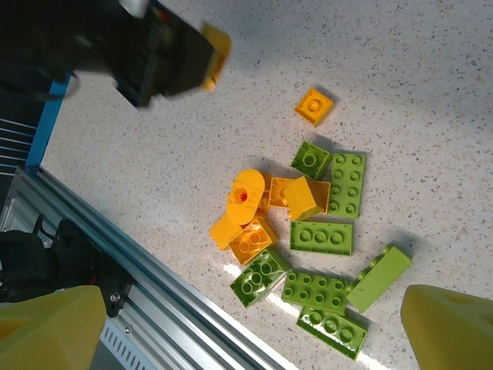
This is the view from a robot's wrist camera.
Q1. To focus on the brick seen at column 215, row 45 instead of the aluminium rail seen at column 155, row 285, should a photographer set the lens nearer or farther?
A1. Nearer.

Q2. Would the brick seen at column 215, row 45 need a longer hook than the aluminium rail seen at column 155, row 285 to pull it in to the camera?
A2. No.

Q3. A horizontal line sweeps up the photo from the bottom edge. Which of the aluminium rail seen at column 155, row 285 or the brick seen at column 215, row 45 does it touch first?
A3. The aluminium rail.

Q4. If you cropped rows off the top of the photo one at a time, which of the brick seen at column 215, row 45 or the aluminium rail seen at column 155, row 285 would disappear first?
A4. The brick.

